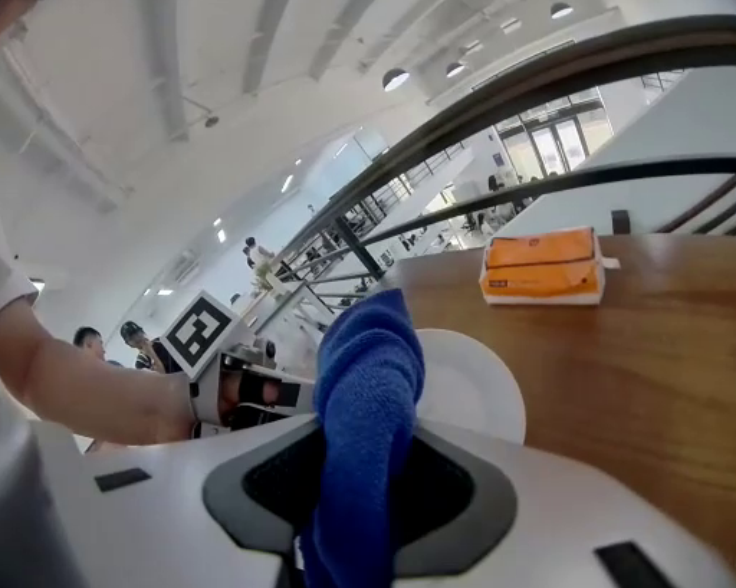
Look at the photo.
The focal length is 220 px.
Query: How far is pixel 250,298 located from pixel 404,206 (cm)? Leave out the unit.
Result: 381.2
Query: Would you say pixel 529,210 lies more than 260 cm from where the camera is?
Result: No.
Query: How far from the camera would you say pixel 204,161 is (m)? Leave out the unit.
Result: 2.848
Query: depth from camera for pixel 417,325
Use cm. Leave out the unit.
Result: 39.6
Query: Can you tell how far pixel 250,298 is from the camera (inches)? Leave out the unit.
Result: 141.1
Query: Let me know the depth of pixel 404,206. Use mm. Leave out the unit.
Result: 4861
